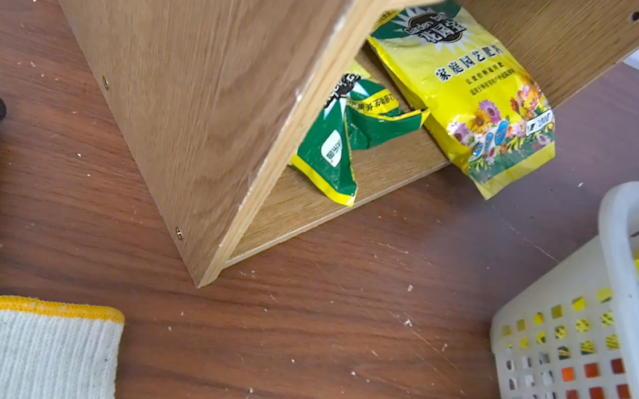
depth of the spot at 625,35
About 32.0 cm from the camera.
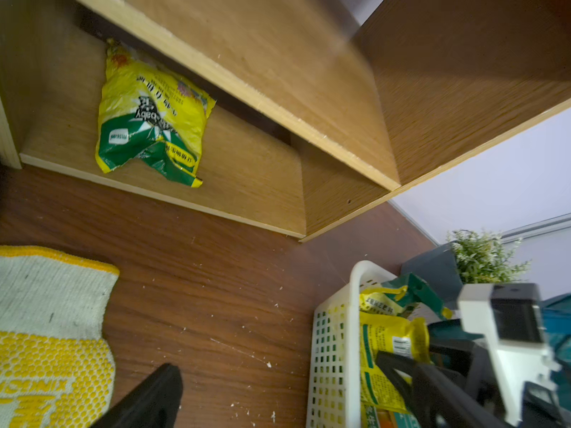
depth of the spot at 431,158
About 23.7 cm from the camera.
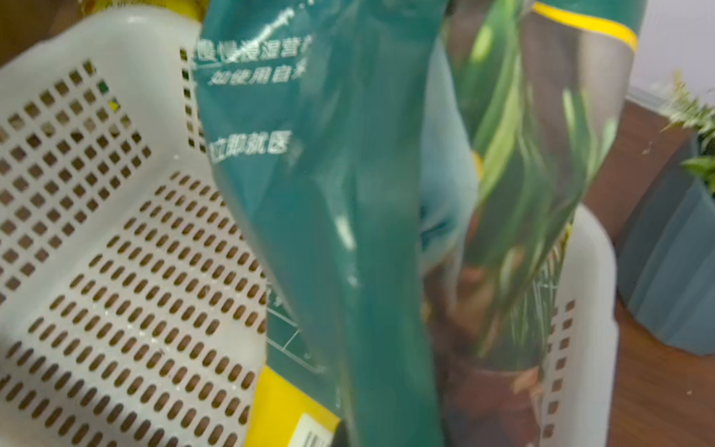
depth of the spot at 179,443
About 26.5 cm from the camera.
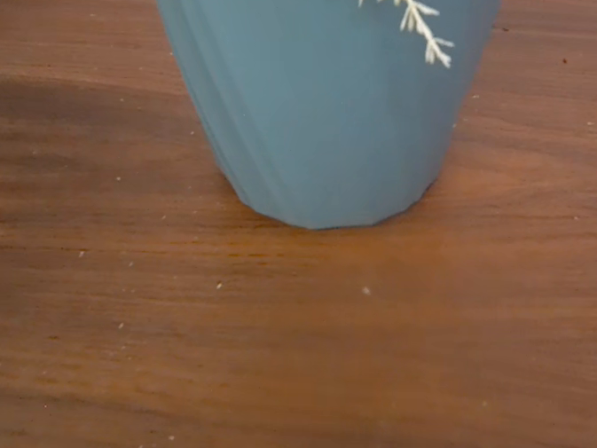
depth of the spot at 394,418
About 20.9 cm from the camera.
